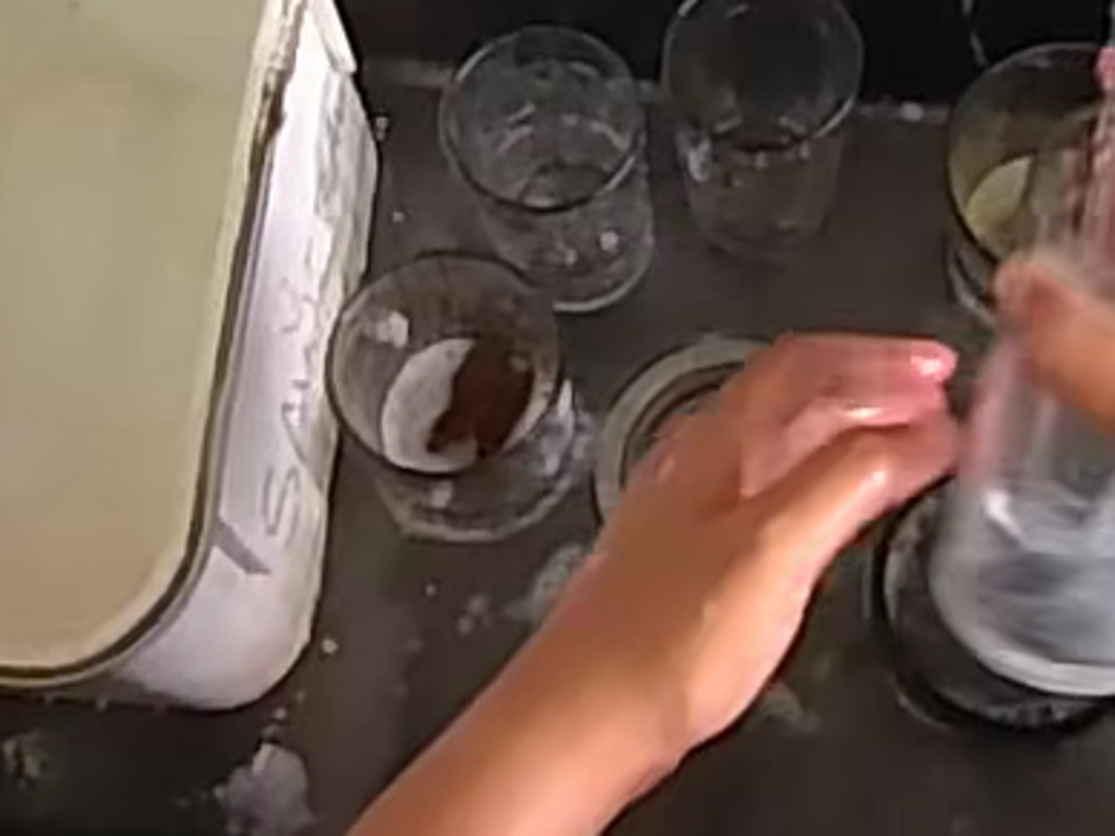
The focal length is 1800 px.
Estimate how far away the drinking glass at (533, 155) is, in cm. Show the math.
Opposite edges: (564, 29), (565, 317)
Actual size ~ 10.8 cm
Apparent size = sqrt((565 - 564)**2 + (317 - 29)**2) = 288 px
Depth = focal length * actual size / apparent size = 1800 * 10.8 / 288 = 67.5 cm
